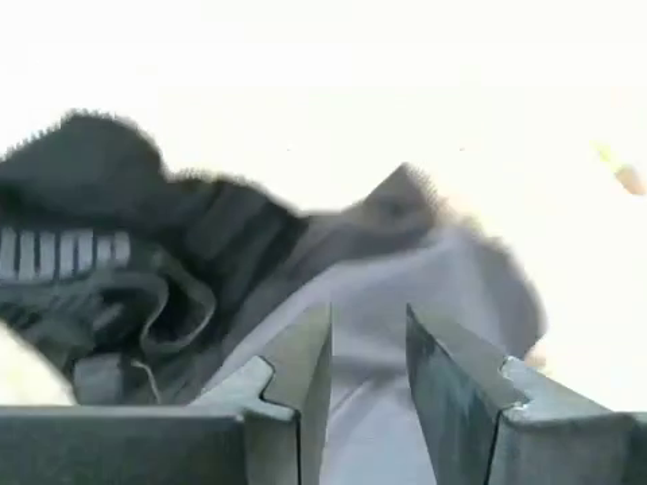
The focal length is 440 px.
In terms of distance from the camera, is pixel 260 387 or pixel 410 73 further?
pixel 410 73

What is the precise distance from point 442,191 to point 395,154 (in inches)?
2.10

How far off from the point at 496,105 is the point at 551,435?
409 mm

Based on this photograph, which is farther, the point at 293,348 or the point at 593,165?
the point at 593,165

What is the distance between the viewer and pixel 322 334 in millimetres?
84

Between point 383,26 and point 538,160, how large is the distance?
193mm

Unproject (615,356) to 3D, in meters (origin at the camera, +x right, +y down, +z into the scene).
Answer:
(0.246, 0.096, 0.358)

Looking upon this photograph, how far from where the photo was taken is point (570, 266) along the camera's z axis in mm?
374

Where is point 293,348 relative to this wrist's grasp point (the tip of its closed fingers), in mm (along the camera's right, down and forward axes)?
(-18, -1, -32)

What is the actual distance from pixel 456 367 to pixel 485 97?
0.390 metres

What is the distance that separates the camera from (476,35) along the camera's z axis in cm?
42.0

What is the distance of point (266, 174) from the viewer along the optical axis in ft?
1.228

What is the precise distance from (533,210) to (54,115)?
0.425 meters

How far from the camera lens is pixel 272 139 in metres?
0.383

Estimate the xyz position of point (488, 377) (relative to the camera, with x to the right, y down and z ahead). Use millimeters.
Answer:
(25, 21, 66)

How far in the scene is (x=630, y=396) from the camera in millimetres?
351

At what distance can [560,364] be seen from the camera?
13.92 inches

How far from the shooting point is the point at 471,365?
7.0 cm

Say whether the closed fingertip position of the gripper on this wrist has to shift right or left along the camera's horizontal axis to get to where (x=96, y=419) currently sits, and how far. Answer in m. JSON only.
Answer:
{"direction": "left", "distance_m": 0.030}

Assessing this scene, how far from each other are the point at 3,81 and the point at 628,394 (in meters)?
0.595

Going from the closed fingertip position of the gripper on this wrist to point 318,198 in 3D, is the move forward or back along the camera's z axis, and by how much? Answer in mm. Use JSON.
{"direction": "forward", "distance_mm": 263}

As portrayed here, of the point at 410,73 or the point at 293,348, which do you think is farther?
the point at 410,73

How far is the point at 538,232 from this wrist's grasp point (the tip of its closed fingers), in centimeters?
32.4

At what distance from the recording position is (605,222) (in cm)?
38.4

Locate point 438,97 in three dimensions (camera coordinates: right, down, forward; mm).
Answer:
(107, -134, 402)
